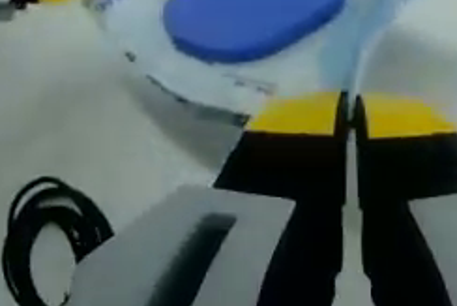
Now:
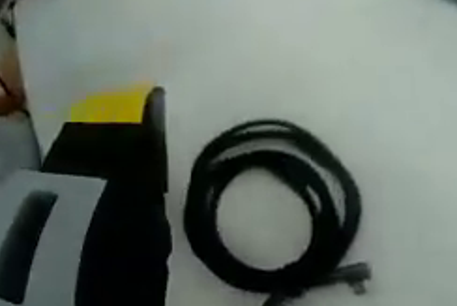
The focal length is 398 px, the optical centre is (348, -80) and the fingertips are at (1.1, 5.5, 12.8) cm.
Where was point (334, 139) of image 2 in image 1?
[97, 201]
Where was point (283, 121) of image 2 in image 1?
[62, 179]
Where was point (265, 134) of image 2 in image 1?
[51, 191]
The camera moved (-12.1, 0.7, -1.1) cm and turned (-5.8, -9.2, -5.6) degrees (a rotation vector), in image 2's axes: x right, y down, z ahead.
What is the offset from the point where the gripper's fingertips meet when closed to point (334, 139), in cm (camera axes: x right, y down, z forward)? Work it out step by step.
Same point in image 1: (97, 201)
Lens distortion: too large to triangulate
Estimated depth ≈ 20.5 cm
Right of the camera ≈ -0.8 cm
Down from the camera ≈ 12.7 cm
Offset = (right, down, depth) - fingertips = (-0.8, 12.7, 20.5) - (1.1, 5.5, 12.8) = (-1.9, 7.2, 7.7) cm
Between the fingers? no
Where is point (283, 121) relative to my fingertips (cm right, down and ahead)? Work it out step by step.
Same point in image 1: (62, 179)
Lens distortion: too large to triangulate
Estimated depth ≈ 21.0 cm
Right of the camera ≈ -3.8 cm
Down from the camera ≈ 11.7 cm
Offset = (right, down, depth) - fingertips = (-3.8, 11.7, 21.0) - (1.1, 5.5, 12.8) = (-4.9, 6.2, 8.2) cm
Between the fingers? no
